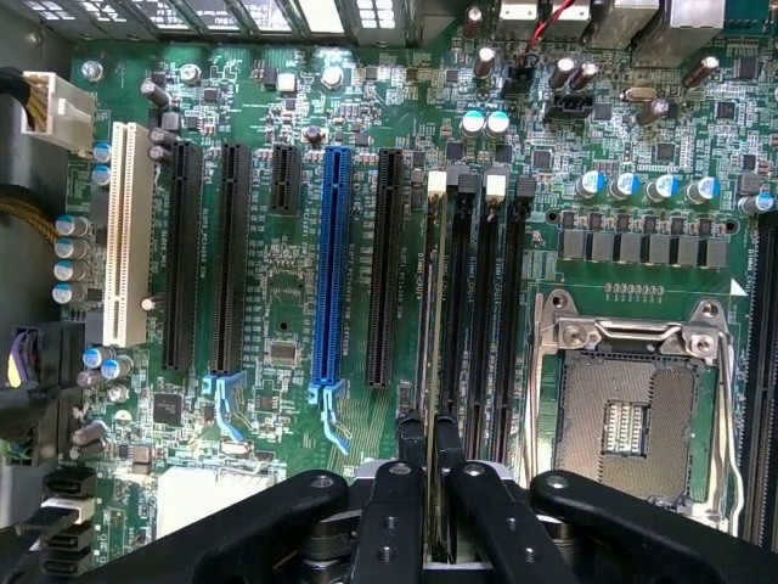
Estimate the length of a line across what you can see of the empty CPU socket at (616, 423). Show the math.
Actual span ≈ 4.8 cm
Endpoints: (559, 418), (686, 430)
Span in pixels = √((686 - 559)² + (430 - 418)²) = 128 px
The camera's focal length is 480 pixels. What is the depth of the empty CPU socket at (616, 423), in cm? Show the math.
Depth = focal length × actual span / span in pixels = 480 × 4.8 / 128 = 18.0 cm
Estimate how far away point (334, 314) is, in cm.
18.3
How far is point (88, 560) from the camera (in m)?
0.199
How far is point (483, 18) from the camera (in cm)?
18.1
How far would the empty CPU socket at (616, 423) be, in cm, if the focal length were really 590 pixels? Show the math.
Depth = focal length × actual span / span in pixels = 590 × 4.8 / 128 = 22.1 cm
